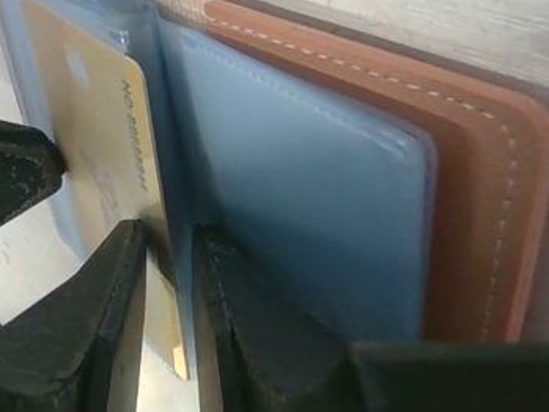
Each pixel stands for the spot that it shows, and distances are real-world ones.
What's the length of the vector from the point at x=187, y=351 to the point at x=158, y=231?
approximately 3.5 centimetres
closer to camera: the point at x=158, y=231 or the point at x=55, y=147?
the point at x=158, y=231
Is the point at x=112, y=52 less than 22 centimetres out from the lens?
yes
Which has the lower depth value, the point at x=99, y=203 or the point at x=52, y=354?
the point at x=52, y=354
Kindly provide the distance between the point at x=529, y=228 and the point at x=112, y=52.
approximately 7.7 centimetres
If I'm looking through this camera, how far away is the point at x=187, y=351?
approximately 16.0 centimetres
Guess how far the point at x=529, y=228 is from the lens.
approximately 8.8 centimetres
